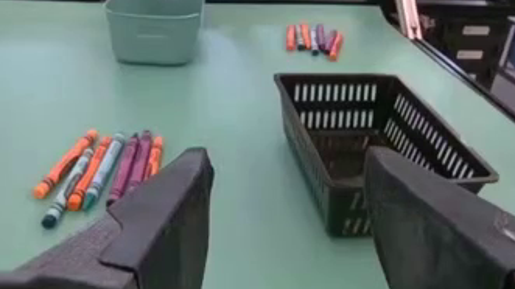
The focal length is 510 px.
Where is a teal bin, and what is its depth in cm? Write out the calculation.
Pixel: (154, 17)
Edge pixels: (108, 21), (201, 21)
Size in pixels = 201 - 108 = 93 px
Real size ~ 9.6 cm
Depth = focal length * real size / size in pixels = 510 * 9.6 / 93 = 52.6 cm
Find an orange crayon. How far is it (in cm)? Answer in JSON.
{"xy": [86, 142], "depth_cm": 39.0}
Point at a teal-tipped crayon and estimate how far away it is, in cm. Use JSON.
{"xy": [58, 207], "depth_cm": 32.5}
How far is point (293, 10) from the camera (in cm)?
75.3
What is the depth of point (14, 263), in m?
0.286
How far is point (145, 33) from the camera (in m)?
0.520
